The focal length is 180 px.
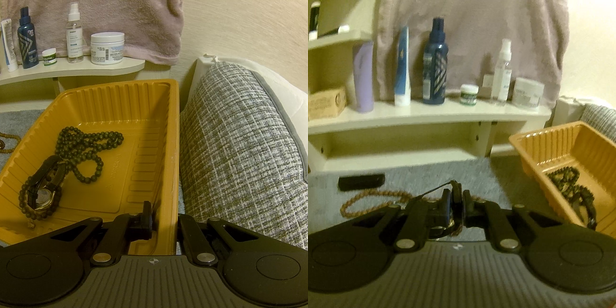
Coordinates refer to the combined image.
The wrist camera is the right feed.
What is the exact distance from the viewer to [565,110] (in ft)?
1.46

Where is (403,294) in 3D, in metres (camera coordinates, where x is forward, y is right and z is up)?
(0.035, -0.016, -0.039)

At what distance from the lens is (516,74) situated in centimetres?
33.9

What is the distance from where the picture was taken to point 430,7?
0.715 ft

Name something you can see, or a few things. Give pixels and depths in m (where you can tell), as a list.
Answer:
- cream shelf [424,116]: 0.250 m
- black watch [455,213]
- grey mat [419,175]: 0.277 m
- small black bar [361,181]: 0.229 m
- mauve towel [474,40]: 0.275 m

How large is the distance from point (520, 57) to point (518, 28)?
6.5cm

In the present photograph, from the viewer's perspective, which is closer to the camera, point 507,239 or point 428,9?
point 507,239

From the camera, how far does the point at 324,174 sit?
9.39 inches

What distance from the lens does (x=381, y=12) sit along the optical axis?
0.20 m

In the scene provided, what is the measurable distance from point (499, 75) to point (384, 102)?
0.21 meters

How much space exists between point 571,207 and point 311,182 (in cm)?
43.1

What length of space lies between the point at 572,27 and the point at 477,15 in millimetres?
334

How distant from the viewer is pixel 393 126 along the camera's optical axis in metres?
0.34

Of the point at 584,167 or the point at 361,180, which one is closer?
the point at 361,180

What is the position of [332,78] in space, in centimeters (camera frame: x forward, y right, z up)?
(23.8, -23.9, 13.9)

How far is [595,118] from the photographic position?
0.33m

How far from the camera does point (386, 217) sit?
7.6 centimetres

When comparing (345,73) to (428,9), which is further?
(345,73)
